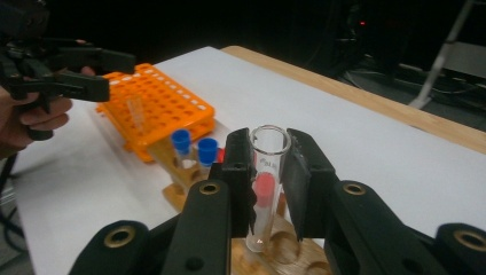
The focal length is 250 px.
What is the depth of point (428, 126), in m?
0.432
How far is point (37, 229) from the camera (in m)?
0.280
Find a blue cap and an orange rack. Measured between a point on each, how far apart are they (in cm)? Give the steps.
Blue cap: pixel (208, 143), depth ~ 19.4 cm
Orange rack: pixel (153, 107), depth ~ 38.8 cm
Difference across the image ~ 12.4 cm
Depth difference = 38.8 - 19.4 = 19.4 cm
Total distance = sqrt(difference across the image**2 + depth difference**2) = sqrt(12.4**2 + 19.4**2) = 23.0 cm
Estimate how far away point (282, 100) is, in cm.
47.8
